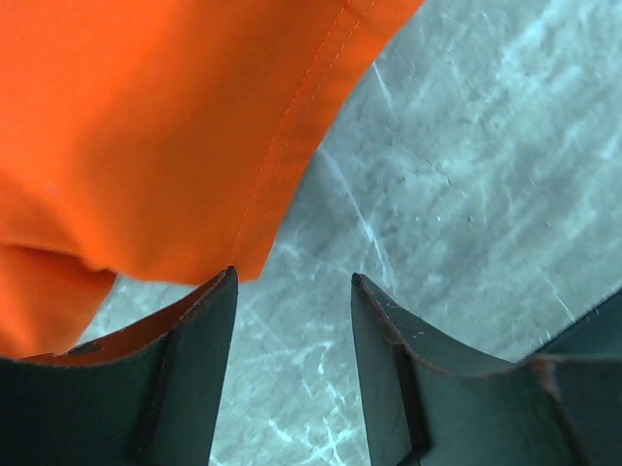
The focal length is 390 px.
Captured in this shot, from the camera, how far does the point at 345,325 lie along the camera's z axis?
0.199 metres

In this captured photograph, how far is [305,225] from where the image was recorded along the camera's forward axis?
0.165 m

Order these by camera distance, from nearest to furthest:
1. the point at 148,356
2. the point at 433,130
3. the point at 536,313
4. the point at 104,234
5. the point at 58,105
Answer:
the point at 148,356, the point at 58,105, the point at 104,234, the point at 433,130, the point at 536,313

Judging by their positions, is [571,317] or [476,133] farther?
[571,317]

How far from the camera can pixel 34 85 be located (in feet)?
0.357

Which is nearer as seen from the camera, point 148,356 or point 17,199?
point 148,356

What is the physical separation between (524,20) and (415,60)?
4.2cm

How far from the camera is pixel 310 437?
24.2 cm

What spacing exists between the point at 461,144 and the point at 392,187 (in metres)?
0.033

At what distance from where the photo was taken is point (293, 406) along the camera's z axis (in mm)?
223

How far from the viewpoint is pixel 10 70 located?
0.351 ft

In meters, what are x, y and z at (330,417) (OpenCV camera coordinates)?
(0.012, 0.113, 0.236)

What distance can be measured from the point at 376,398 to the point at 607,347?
0.222m

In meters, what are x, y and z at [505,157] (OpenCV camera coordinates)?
(0.084, -0.033, 0.167)

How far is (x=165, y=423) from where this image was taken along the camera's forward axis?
7.8 centimetres

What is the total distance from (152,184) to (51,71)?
42 mm

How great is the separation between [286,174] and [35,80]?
82mm

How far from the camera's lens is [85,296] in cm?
14.1

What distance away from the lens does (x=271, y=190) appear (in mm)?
150

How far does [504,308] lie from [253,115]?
17.3cm

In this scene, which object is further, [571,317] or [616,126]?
[571,317]

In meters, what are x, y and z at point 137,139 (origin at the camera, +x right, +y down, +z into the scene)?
(-0.055, -0.029, 0.121)

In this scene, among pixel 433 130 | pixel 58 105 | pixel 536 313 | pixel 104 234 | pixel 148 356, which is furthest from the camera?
pixel 536 313
